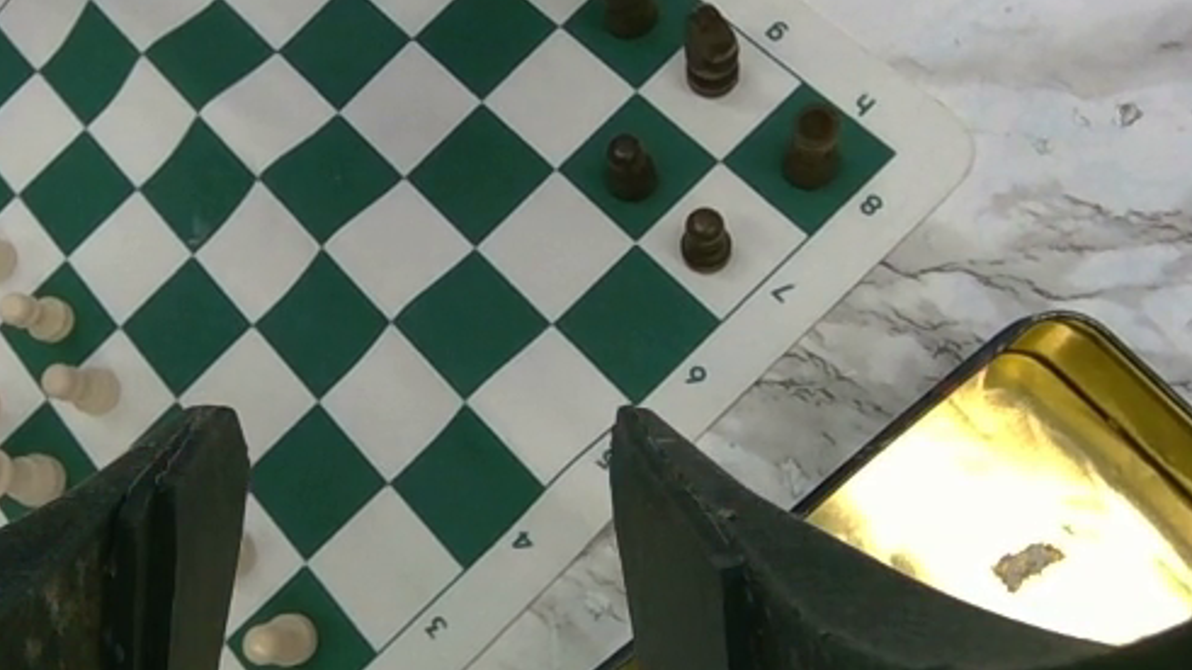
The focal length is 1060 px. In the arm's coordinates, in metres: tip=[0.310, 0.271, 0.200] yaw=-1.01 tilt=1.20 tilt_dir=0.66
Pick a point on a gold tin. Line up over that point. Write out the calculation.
Gold tin: pixel (1049, 491)
Spot straight below the gripper: (597, 541)
Error right in the image ≈ 0.125 m
Error up in the image ≈ 0.009 m
Image right, in the arm's axes = (cos(yaw), sin(yaw)) = (cos(-1.01), sin(-1.01)) = (0.532, -0.847)
Image up, in the arm's axes = (-sin(yaw), cos(yaw)) = (0.847, 0.532)
Move = error right * image right + error up * image up = 0.125 * (0.532, -0.847) + 0.009 * (0.847, 0.532) = (0.074, -0.101) m
New position = tip + move = (0.310, 0.271) + (0.074, -0.101) = (0.384, 0.170) m
Length of the move = sqrt(0.074^2 + (-0.101)^2) = 0.125 m
Lined up before moving (within 0.02 m)? 0.125 >= 0.02, so no
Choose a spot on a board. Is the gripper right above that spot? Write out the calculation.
Board: pixel (270, 146)
Spot straight below the gripper: (597, 541)
Error right in the image ≈ -0.109 m
Error up in the image ≈ 0.140 m
Image right, in the arm's axes = (cos(yaw), sin(yaw)) = (cos(-1.01), sin(-1.01)) = (0.532, -0.847)
Image up, in the arm's axes = (-sin(yaw), cos(yaw)) = (0.847, 0.532)
Move = error right * image right + error up * image up = -0.109 * (0.532, -0.847) + 0.140 * (0.847, 0.532) = (0.061, 0.167) m
New position = tip + move = (0.310, 0.271) + (0.061, 0.167) = (0.371, 0.438) m
Length of the move = sqrt(0.061^2 + 0.167^2) = 0.178 m
Lined up (within 0.02 m)? 0.178 >= 0.02, so no
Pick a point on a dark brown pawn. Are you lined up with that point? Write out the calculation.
Dark brown pawn: pixel (814, 144)
Spot straight below the gripper: (597, 541)
Error right in the image ≈ 0.072 m
Error up in the image ≈ 0.105 m
Image right, in the arm's axes = (cos(yaw), sin(yaw)) = (cos(-1.01), sin(-1.01)) = (0.532, -0.847)
Image up, in the arm's axes = (-sin(yaw), cos(yaw)) = (0.847, 0.532)
Move = error right * image right + error up * image up = 0.072 * (0.532, -0.847) + 0.105 * (0.847, 0.532) = (0.127, -0.005) m
New position = tip + move = (0.310, 0.271) + (0.127, -0.005) = (0.437, 0.266) m
Length of the move = sqrt(0.127^2 + (-0.005)^2) = 0.127 m
Lined up (within 0.02 m)? 0.127 >= 0.02, so no
